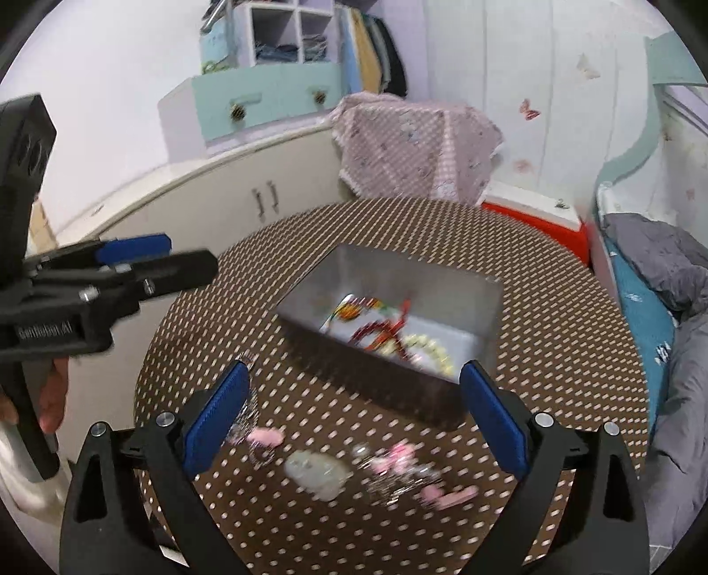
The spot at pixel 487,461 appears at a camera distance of 14.4 centimetres.
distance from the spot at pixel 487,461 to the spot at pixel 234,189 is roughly 86.1 centimetres
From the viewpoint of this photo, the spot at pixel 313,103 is 95.1 centimetres away.
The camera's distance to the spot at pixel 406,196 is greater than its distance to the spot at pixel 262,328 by 79.0 centimetres.
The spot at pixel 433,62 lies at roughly 114.0 centimetres from the camera.
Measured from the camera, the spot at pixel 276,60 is 73.2 centimetres away.
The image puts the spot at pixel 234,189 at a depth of 74.3 centimetres.
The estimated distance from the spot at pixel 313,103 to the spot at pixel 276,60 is 26.3 centimetres.
